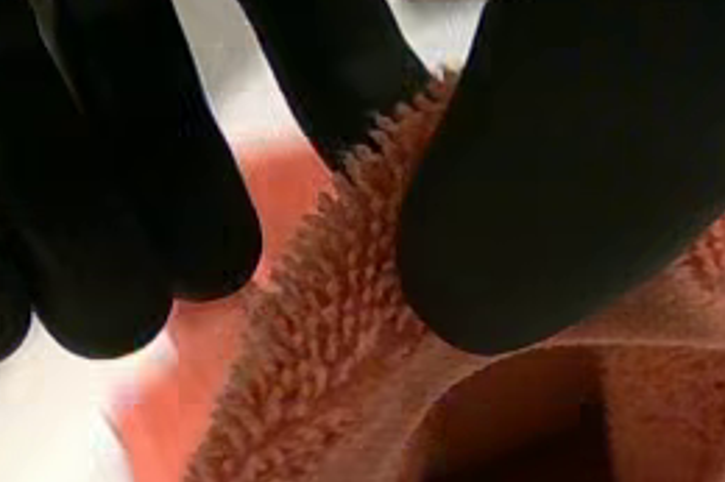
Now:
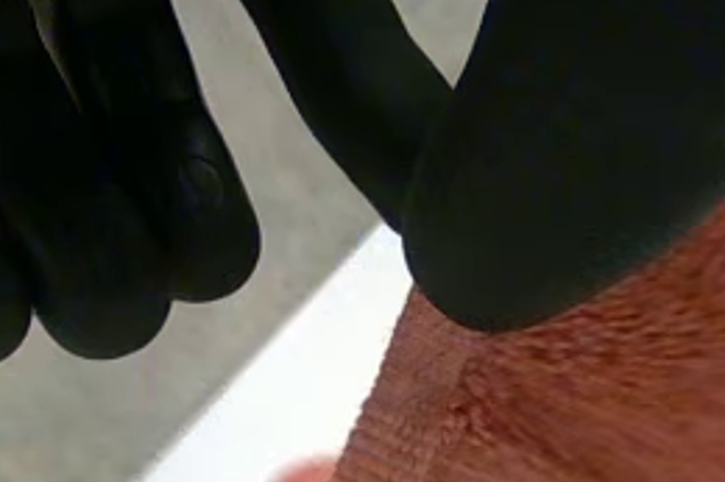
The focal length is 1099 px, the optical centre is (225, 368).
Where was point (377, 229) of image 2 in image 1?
out of view
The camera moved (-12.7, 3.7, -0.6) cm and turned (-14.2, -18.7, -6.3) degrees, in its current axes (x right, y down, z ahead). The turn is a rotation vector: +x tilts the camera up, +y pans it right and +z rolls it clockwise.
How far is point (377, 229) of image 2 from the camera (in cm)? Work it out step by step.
Same point in image 1: out of view, so can't triangulate
Depth by eye ~ 72.5 cm
